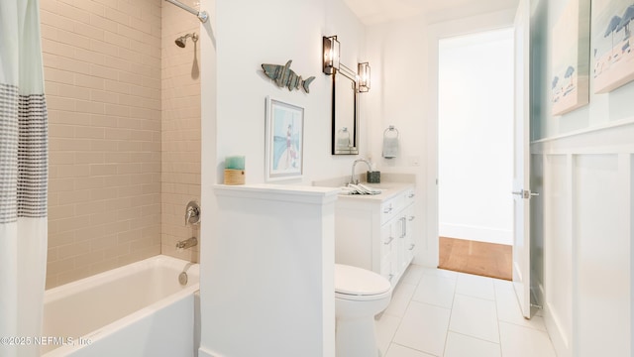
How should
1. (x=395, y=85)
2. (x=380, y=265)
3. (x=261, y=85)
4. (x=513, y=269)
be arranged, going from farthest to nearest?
(x=395, y=85) > (x=513, y=269) > (x=380, y=265) > (x=261, y=85)

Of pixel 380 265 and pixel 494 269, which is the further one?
pixel 494 269

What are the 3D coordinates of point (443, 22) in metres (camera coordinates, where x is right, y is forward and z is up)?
(1.33, 3.08, 1.64)

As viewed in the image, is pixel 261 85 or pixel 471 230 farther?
pixel 471 230

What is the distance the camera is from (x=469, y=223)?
425 centimetres

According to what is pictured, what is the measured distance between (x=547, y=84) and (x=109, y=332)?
291 cm

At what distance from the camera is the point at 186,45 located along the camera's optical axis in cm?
206

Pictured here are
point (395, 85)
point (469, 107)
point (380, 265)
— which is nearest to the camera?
point (380, 265)

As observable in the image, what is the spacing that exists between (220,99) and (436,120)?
2420 millimetres

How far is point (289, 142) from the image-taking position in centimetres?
201

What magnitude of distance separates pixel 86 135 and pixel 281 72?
126cm

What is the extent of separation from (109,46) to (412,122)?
2766 mm

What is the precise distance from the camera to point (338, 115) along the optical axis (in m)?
2.76

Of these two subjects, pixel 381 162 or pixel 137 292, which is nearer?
pixel 137 292

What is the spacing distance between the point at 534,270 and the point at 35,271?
3.15 meters

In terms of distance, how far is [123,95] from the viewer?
198 cm

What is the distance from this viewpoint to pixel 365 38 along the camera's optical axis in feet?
11.2

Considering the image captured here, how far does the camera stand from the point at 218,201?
4.77 ft

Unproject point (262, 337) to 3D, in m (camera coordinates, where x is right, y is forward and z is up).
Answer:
(-0.25, 1.35, -0.73)

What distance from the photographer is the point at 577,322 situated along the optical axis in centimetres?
139

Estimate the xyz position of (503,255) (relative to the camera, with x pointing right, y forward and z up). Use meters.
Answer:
(2.28, 3.57, -0.94)

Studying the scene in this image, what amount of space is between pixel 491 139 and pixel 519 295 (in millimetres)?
2327

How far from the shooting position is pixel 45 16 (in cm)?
160
